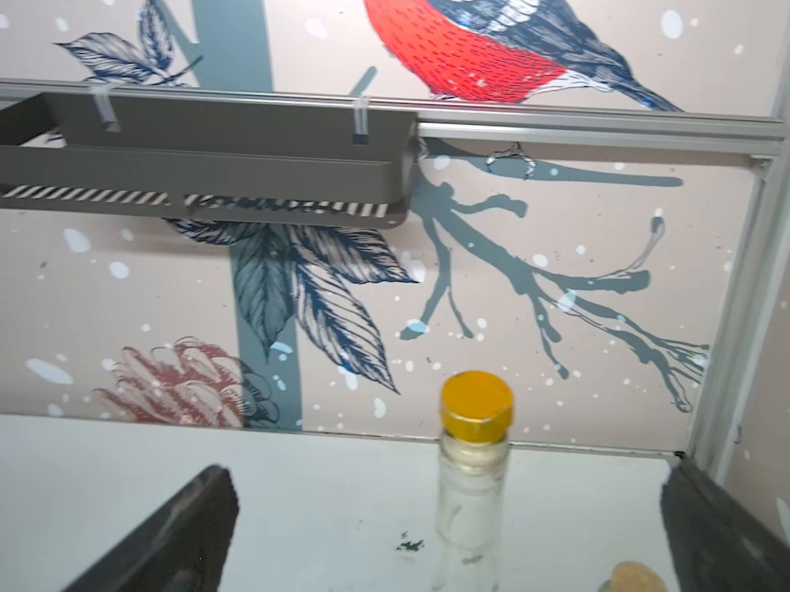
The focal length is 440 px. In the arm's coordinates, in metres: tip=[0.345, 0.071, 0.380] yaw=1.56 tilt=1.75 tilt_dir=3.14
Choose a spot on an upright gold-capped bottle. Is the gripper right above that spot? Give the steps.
Upright gold-capped bottle: pixel (473, 486)
Where the gripper would land: below the picture
Error right in the picture: about 0.010 m
Error up in the picture: about 0.063 m
Picture right, in the arm's axes = (cos(yaw), sin(yaw)) = (cos(1.56), sin(1.56)) = (0.011, 1.000)
Picture up, in the arm's axes = (-sin(yaw), cos(yaw)) = (-1.000, 0.011)
Move = error right * picture right + error up * picture up = 0.010 * (0.011, 1.000) + 0.063 * (-1.000, 0.011) = (-0.063, 0.011) m
Target = tip + move = (0.345, 0.071) + (-0.063, 0.011) = (0.282, 0.082) m
Length of the move = sqrt((-0.063)^2 + 0.011^2) = 0.064 m
Lined up (within 0.02 m)? 0.064 >= 0.02, so no
